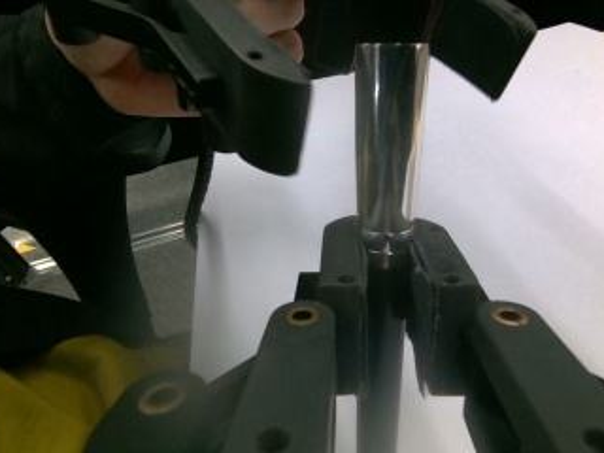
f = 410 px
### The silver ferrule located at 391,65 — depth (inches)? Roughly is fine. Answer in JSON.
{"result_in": 3}

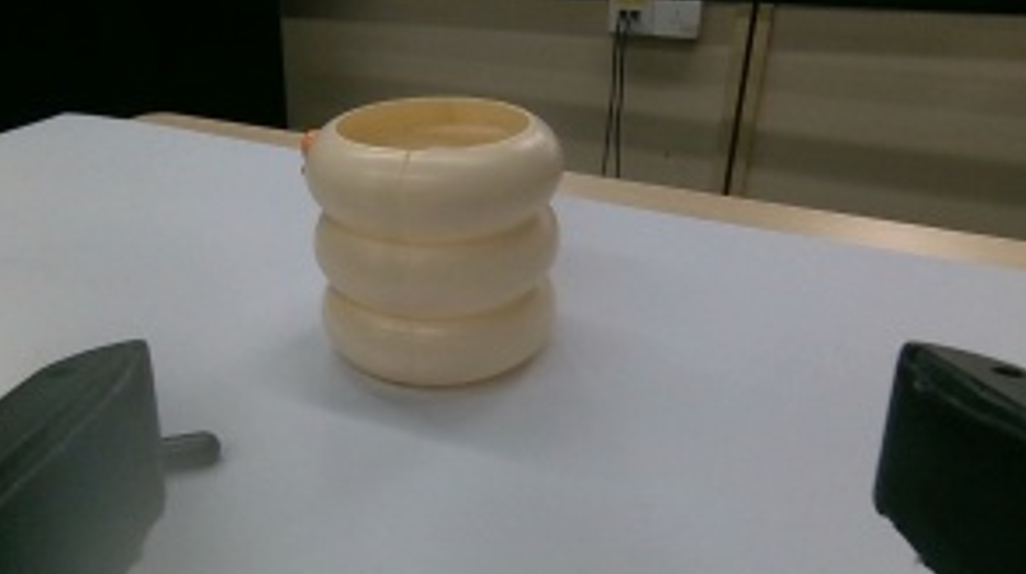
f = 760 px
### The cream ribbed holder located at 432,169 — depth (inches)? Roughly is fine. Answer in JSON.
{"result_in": 10}

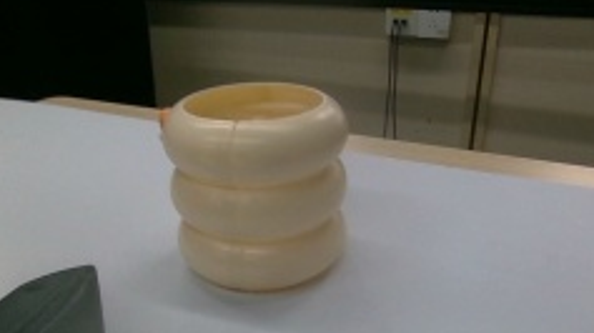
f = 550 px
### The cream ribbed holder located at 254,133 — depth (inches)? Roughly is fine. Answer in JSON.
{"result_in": 10}

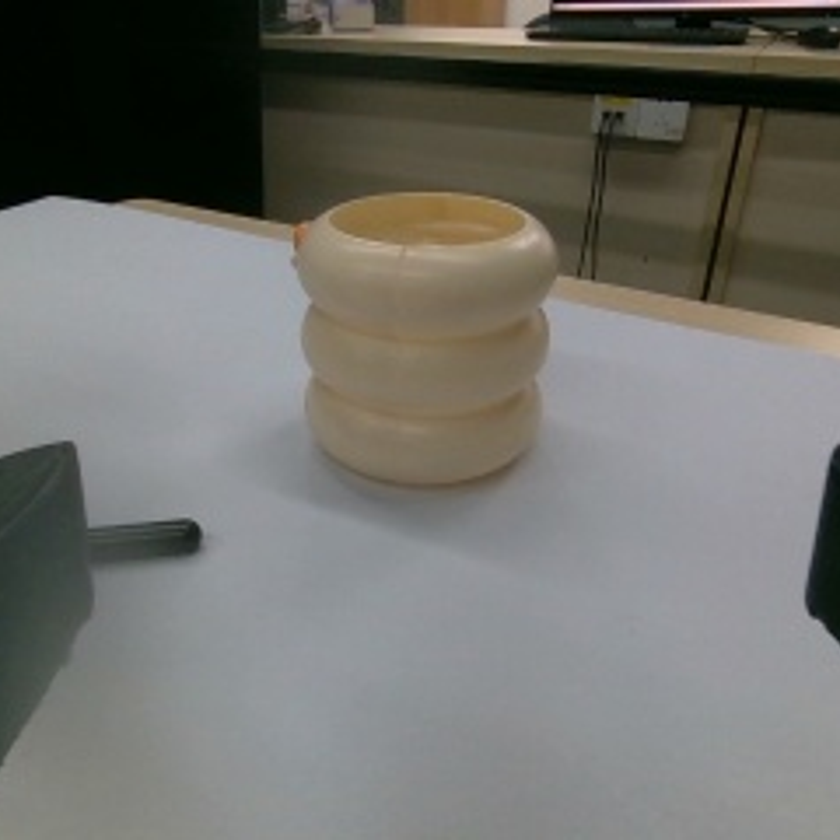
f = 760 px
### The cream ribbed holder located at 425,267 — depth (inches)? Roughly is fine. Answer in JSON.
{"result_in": 10}

